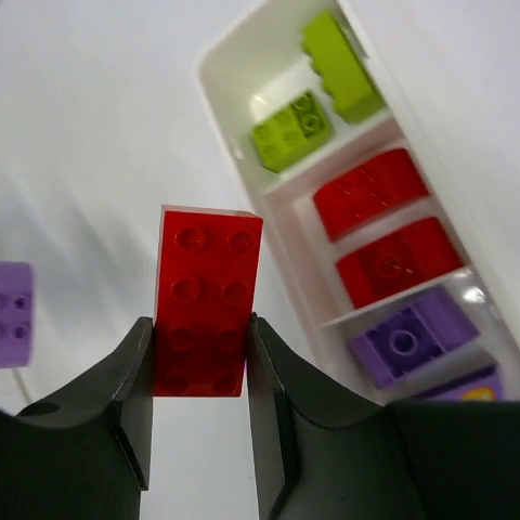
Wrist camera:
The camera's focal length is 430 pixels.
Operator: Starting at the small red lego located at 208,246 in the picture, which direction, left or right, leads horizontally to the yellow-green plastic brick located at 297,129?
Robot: right
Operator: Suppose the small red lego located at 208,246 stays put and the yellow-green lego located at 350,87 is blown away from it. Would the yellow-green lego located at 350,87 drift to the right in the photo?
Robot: yes
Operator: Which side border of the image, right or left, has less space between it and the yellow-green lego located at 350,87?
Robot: right
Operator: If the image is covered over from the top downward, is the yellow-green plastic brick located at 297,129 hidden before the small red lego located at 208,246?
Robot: yes
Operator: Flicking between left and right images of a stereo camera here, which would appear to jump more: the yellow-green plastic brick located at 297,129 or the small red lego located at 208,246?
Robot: the small red lego
